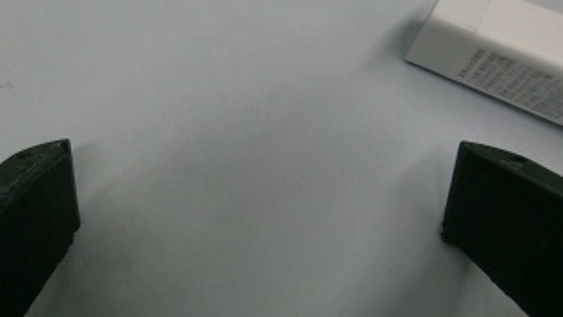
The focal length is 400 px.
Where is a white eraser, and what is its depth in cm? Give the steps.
Location: (514, 50)
Endpoints: (508, 101), (544, 10)
Apparent span = √((544 − 508)² + (101 − 10)²) = 98 px
Physical span ≈ 2.4 cm
Depth = focal length × physical span / apparent span = 400 × 2.4 / 98 = 9.8 cm
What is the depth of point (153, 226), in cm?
10.0
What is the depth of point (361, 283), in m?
0.093
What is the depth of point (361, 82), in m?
0.117
